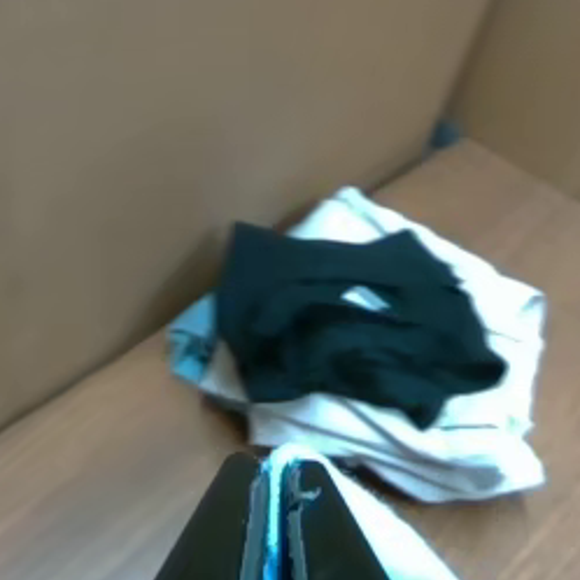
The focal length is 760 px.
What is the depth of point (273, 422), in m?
0.63
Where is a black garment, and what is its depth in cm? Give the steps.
Pixel: (348, 322)
Endpoints: (218, 321), (484, 332)
Apparent span = sqrt((484 - 218)^2 + (332 - 321)^2) = 266 px
Real span ≈ 21.7 cm
Depth = focal length * real span / apparent span = 760 * 21.7 / 266 = 62.0 cm
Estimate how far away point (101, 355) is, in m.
0.71
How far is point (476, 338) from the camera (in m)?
0.62
